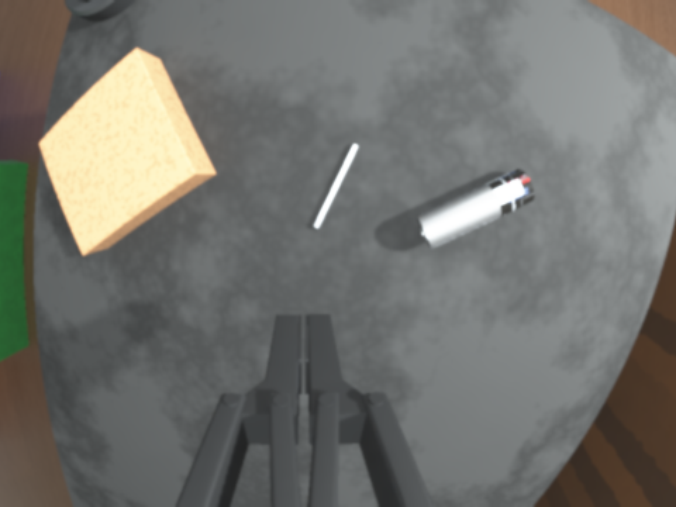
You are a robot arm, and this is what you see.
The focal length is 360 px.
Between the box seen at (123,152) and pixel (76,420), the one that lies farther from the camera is pixel (76,420).
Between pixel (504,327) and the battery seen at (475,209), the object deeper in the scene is pixel (504,327).
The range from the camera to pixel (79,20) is 0.202 meters.
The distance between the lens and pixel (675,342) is 0.407 meters.
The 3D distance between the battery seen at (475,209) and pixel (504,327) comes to 0.088 meters.
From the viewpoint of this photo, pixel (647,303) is 0.208 meters away.
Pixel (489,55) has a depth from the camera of 0.189 meters.
